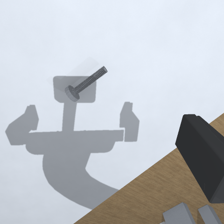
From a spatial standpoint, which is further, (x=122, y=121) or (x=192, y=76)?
(x=122, y=121)

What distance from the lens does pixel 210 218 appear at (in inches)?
63.78

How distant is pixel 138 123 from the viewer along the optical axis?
8.69 inches

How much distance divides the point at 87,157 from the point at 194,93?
17.3 cm

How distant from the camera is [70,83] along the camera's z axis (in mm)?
183

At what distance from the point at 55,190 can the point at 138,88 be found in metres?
0.237

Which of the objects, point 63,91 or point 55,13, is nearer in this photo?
point 55,13

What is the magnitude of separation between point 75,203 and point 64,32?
30.2 cm

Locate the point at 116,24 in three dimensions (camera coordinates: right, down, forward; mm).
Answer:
(4, -85, 156)

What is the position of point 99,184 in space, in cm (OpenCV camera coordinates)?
(-2.3, 13.0, 28.6)

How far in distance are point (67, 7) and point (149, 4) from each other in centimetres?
7.5

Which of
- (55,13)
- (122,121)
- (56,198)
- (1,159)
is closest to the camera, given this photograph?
(55,13)

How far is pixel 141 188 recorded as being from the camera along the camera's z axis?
59.06 inches

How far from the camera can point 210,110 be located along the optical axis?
0.719 ft

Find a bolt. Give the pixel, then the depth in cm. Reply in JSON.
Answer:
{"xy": [75, 91], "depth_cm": 17.5}

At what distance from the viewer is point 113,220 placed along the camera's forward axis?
1780 mm

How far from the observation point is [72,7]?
14.5 cm

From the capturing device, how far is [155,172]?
1.389 metres
